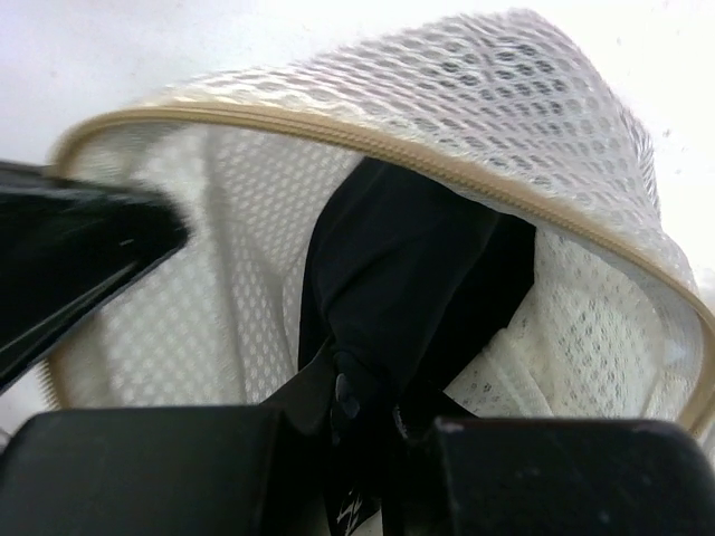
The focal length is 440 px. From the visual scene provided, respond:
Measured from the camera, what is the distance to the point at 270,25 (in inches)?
9.15

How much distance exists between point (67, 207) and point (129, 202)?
12mm

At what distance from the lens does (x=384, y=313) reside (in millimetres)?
105

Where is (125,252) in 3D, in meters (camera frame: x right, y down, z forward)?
(-0.055, -0.005, 0.099)

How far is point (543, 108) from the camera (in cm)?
9.5

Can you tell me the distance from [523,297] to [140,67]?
25.1 cm

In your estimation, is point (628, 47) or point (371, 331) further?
point (628, 47)

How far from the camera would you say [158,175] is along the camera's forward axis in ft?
0.358

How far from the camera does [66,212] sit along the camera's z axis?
0.289ft

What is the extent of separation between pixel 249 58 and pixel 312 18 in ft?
0.131

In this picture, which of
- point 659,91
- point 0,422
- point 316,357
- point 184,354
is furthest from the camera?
point 0,422

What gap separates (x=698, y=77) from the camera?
0.175 meters

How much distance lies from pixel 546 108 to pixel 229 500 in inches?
3.80

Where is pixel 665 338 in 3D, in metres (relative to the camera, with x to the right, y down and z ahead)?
(0.094, 0.020, 0.137)

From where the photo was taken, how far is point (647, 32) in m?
0.181

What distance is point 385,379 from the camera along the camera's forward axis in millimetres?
96

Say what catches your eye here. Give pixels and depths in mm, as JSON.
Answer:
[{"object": "black bra", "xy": [409, 268], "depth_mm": 110}]

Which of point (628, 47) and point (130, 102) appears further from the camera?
point (130, 102)
